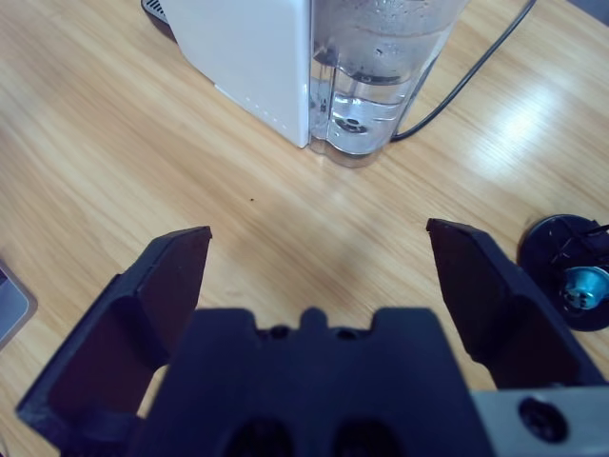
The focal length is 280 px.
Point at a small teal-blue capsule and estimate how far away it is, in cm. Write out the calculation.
Pixel: (582, 285)
Edge pixels: (584, 267), (584, 309)
Size in pixels = 309 − 267 = 42 px
Physical size ≈ 3.5 cm
Depth = focal length × physical size ÷ size in pixels = 280 × 3.5 ÷ 42 = 23.3 cm
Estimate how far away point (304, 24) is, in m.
0.166
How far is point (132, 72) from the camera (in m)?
0.313
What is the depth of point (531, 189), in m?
0.287
